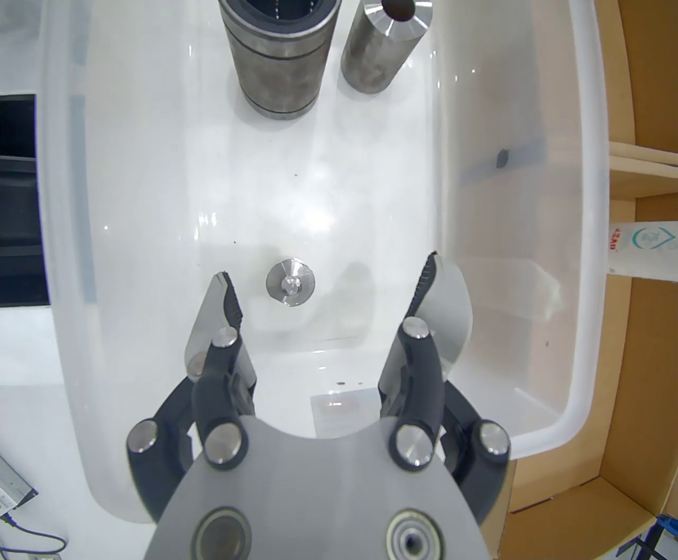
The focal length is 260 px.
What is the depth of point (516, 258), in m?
0.127
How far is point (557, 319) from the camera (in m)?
0.108
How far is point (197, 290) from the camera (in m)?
0.163
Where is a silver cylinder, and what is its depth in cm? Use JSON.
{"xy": [384, 46], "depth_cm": 12.5}
